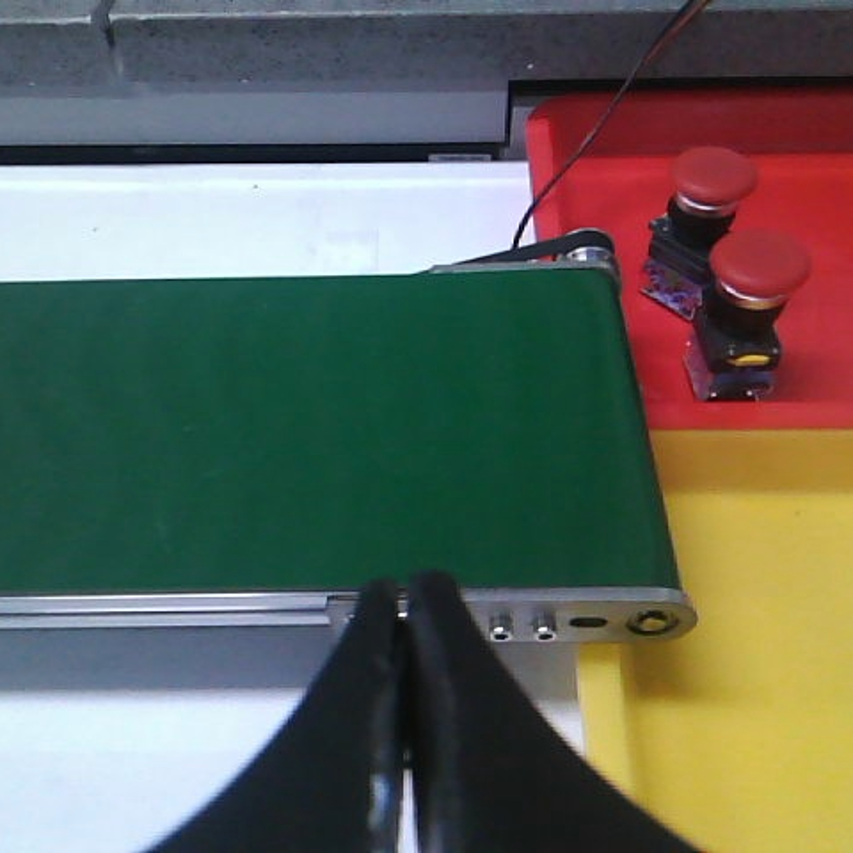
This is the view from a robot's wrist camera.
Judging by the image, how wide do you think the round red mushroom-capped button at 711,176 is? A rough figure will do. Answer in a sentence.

The real width of the round red mushroom-capped button at 711,176 is roughly 0.04m.

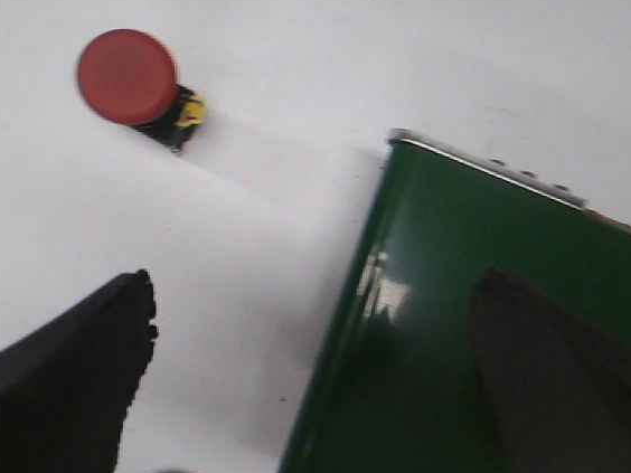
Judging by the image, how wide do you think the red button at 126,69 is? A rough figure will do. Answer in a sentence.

The real width of the red button at 126,69 is roughly 0.04m.

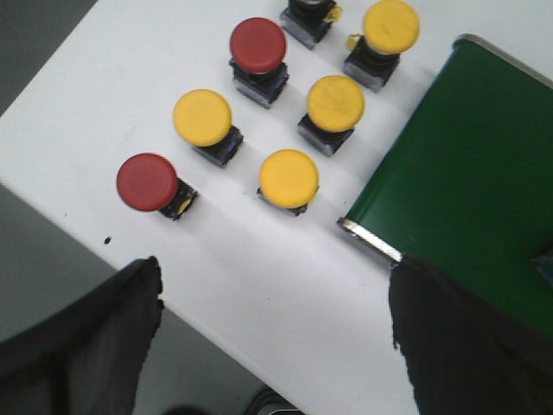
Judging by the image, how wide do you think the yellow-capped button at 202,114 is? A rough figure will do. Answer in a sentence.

The real width of the yellow-capped button at 202,114 is roughly 0.04m.

